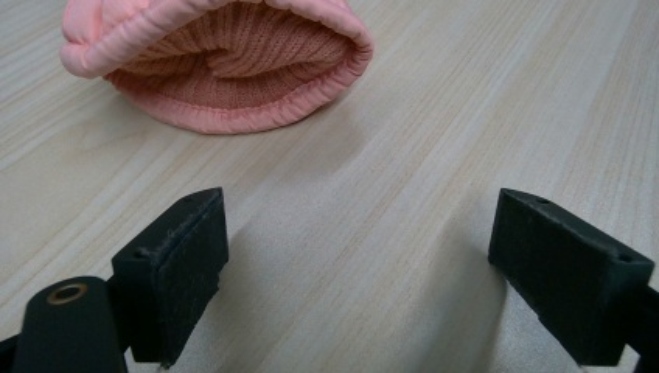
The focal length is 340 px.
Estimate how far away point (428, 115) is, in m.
0.129
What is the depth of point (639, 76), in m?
0.139
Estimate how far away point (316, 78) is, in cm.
11.5
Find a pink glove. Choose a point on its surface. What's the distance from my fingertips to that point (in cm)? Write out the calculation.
Where the fingertips would meet: pixel (358, 209), depth ≈ 11.4 cm
Pink glove: pixel (227, 66), depth ≈ 10.5 cm
Forward = object depth − fingertip depth = 10.5 − 11.4 = -0.9 cm
Right of the fingertips ≈ -4.1 cm
Down from the fingertips ≈ -4.5 cm
Distance = √(forward² + right² + down²) = √((-0.9)² + (-4.1)² + (-4.5)²) = 6.2 cm
